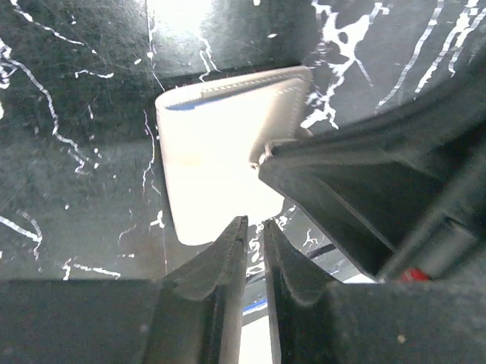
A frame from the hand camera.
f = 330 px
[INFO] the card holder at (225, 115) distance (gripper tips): 0.052m.
